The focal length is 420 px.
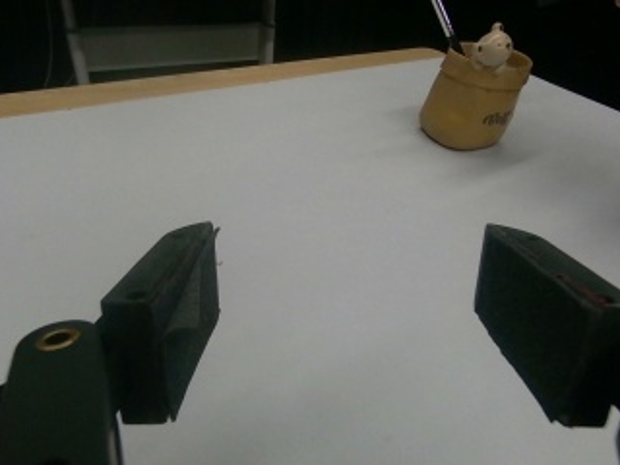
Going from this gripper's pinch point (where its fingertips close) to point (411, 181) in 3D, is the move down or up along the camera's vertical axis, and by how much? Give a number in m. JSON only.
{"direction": "up", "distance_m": 0.050}

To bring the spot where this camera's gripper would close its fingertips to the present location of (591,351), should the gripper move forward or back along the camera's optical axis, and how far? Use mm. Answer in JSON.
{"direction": "back", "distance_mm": 46}

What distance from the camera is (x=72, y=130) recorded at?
0.338m

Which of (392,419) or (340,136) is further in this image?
(340,136)

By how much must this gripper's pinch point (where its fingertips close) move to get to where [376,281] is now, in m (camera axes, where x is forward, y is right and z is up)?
(0.138, 0.031, -0.022)

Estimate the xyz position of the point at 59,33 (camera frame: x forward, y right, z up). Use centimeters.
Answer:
(140.0, -84.4, 66.8)

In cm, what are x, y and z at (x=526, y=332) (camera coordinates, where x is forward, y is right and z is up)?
(8.3, 4.3, -2.0)

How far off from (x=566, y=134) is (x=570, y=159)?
6.5cm

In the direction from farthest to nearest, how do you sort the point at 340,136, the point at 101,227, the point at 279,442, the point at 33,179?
the point at 340,136, the point at 33,179, the point at 101,227, the point at 279,442

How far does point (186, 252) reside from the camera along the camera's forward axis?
83mm

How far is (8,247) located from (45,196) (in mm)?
49

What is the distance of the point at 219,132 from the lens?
0.368 meters

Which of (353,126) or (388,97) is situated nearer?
(353,126)

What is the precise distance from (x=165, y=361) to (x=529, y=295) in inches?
2.70

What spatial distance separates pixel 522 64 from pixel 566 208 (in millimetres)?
141

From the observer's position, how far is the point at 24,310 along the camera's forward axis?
20.4 centimetres

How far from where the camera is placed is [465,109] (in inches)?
14.48

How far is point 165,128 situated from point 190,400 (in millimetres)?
251

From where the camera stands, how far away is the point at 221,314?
0.719 ft

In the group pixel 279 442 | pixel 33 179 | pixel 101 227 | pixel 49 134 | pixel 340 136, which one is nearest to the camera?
pixel 279 442

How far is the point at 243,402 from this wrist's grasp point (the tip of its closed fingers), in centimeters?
10.5

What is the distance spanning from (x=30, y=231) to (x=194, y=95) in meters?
0.228

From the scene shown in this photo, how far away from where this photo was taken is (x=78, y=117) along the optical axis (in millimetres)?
357

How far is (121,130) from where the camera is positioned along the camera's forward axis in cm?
34.8

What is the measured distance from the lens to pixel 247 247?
26.1 cm

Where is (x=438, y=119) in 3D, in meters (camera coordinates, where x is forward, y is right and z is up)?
(0.385, 0.118, 0.104)
